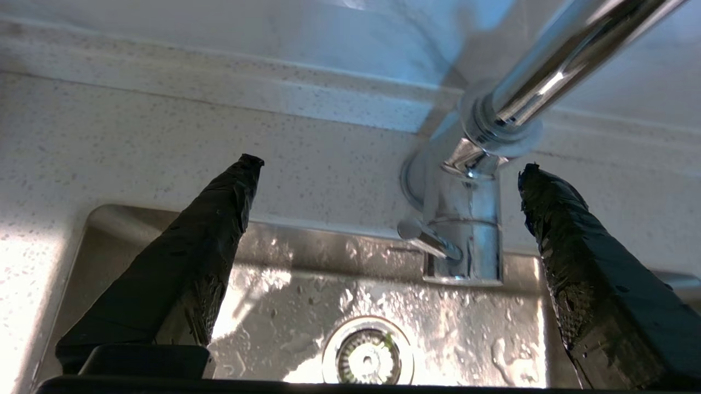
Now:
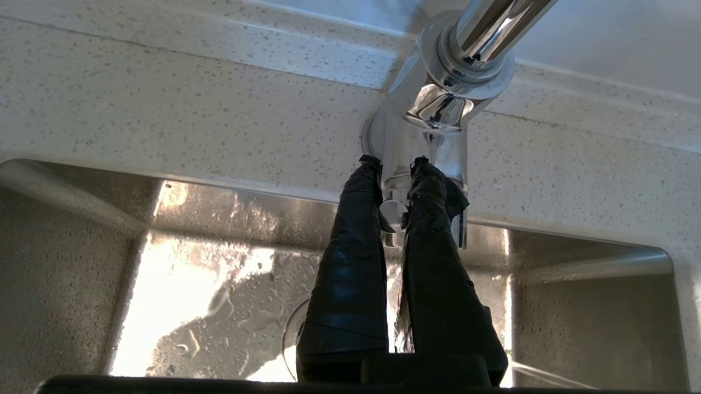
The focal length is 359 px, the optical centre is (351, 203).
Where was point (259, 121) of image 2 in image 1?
[310, 165]
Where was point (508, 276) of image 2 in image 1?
[538, 299]
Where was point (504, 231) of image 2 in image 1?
[533, 259]
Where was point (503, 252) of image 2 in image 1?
[533, 278]
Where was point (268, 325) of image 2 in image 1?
[308, 347]
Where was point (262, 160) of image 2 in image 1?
[313, 201]
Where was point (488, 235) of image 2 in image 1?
[519, 263]
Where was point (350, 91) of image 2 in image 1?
[389, 135]
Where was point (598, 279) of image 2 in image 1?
hidden
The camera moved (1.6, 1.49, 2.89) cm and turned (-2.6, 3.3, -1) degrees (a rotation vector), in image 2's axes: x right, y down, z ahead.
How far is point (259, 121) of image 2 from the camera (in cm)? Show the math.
In image 1: (310, 165)
Lens distortion: small
With the camera's turn undone = (310, 165) rotated by (2.6, -3.3, 1) degrees = (289, 147)
Disparity in x = 289 - 259 = 30 px
Pixels from centre = 289 - 351 = -62 px
Depth = (focal length · move right - pixels from centre · move ahead) / disparity = (359 · 1.6 - (-62) · 2.89) / 30 = (574.4 - (-179.18)) / 30 = 753.58 / 30 = 25.1 cm
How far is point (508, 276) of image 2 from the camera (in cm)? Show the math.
In image 1: (538, 299)
Lens distortion: small
With the camera's turn undone = (538, 299) rotated by (2.6, -3.3, 1) degrees = (509, 282)
Disparity in y = 282 - 276 = 6 px, too small to triangulate
Estimated depth ≈ 47.6 cm
